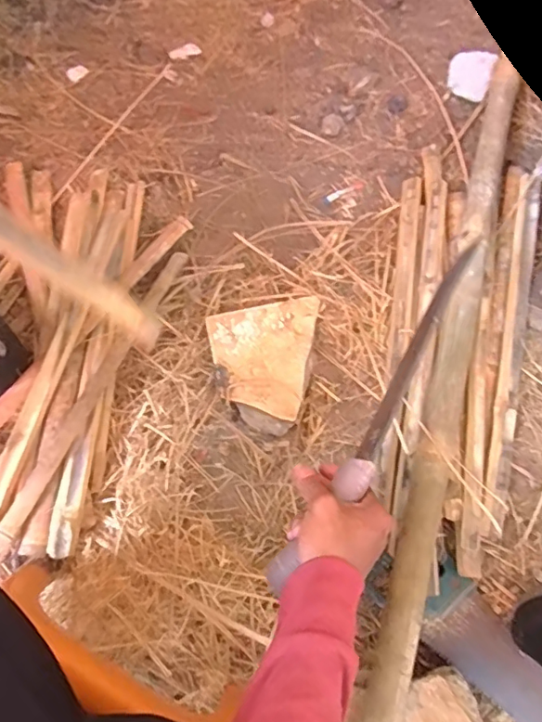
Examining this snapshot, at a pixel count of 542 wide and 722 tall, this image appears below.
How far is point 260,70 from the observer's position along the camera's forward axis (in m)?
0.852

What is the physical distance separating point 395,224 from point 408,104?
216 mm

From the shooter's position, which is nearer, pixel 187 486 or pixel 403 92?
pixel 187 486

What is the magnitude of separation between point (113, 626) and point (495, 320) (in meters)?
0.593

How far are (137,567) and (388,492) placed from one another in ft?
0.986

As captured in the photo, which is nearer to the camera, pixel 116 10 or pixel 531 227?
pixel 531 227

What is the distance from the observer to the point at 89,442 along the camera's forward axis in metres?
0.632

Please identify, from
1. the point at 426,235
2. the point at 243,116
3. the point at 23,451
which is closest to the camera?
the point at 23,451

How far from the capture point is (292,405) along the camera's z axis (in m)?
0.669

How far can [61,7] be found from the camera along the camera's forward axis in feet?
2.846

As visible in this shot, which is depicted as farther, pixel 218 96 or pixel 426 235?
pixel 218 96

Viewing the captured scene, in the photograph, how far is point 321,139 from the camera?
809mm

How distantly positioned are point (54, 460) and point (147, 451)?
0.108m

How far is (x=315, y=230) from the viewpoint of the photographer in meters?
0.750

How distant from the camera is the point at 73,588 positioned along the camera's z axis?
1.898 feet

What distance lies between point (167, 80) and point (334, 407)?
1.898 ft

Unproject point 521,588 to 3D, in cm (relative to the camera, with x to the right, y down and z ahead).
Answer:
(29.7, 27.1, 63.0)

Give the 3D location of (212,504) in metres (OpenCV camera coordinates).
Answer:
(-0.073, 0.181, 0.669)

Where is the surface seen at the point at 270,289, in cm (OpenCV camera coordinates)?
(-0.1, -10.0, 73.9)

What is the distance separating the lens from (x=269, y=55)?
85.6 centimetres

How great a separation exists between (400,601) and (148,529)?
291mm

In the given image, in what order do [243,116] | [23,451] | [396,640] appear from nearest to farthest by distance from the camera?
[396,640] → [23,451] → [243,116]

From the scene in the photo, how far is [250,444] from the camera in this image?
692 mm
